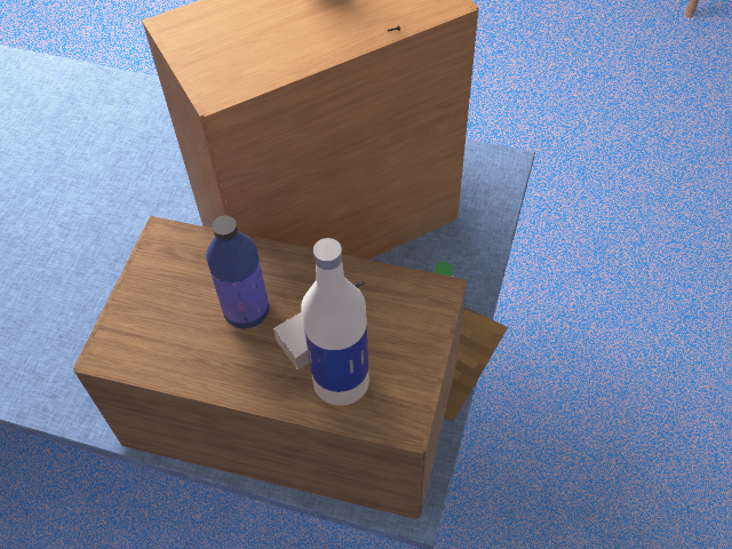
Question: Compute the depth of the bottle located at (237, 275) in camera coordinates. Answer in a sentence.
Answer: The depth of the bottle located at (237, 275) is 3.7 ft.

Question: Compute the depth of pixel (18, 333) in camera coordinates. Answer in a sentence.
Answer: The depth of pixel (18, 333) is 5.0 ft.

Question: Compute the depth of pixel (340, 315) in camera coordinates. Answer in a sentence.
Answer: The depth of pixel (340, 315) is 3.2 ft.

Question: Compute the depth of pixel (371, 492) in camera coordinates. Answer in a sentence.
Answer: The depth of pixel (371, 492) is 4.2 ft.

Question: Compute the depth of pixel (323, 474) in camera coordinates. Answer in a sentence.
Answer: The depth of pixel (323, 474) is 4.2 ft.

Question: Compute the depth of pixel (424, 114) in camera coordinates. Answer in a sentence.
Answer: The depth of pixel (424, 114) is 4.5 ft.

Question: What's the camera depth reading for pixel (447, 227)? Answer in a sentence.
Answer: In this image, the depth of pixel (447, 227) is roughly 5.4 ft.

